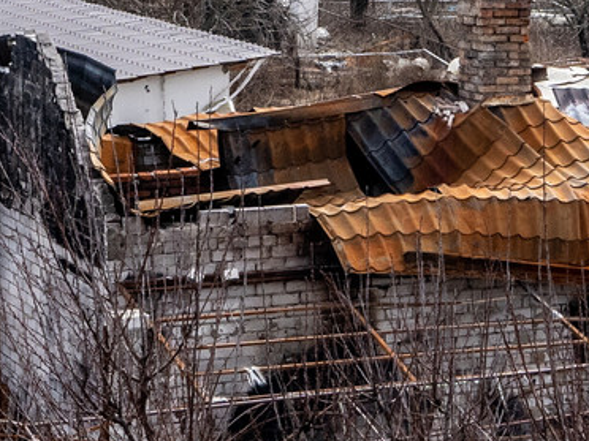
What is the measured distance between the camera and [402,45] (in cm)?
2606

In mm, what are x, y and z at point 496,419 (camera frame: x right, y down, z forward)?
(891, 878, 7975)

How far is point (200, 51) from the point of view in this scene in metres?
16.9

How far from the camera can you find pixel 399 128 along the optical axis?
12.7m

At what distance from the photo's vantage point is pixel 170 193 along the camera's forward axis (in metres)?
12.5

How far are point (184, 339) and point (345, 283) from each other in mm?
4292

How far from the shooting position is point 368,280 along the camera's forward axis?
36.3 feet

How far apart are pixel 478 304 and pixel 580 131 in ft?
5.39

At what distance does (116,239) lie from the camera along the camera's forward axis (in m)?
10.9

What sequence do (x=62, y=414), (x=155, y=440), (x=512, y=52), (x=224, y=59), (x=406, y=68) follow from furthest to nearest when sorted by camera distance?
(x=406, y=68), (x=224, y=59), (x=512, y=52), (x=62, y=414), (x=155, y=440)

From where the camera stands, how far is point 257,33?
2520 cm

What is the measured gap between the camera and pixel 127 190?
37.3 feet

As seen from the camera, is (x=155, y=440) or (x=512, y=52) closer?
(x=155, y=440)

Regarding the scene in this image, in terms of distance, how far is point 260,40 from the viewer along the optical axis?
2523cm

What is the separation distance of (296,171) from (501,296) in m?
2.09

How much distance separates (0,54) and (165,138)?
1590mm

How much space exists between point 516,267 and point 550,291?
1.54 feet

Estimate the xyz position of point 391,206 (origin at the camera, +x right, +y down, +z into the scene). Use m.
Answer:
(0.59, -0.09, 10.96)

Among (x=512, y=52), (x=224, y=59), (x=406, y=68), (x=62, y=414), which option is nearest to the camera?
(x=62, y=414)

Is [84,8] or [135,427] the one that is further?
[84,8]

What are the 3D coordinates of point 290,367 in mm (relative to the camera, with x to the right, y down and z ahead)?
(-21, 849, 10485)

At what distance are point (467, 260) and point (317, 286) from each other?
955 mm

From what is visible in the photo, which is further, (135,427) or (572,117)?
(572,117)
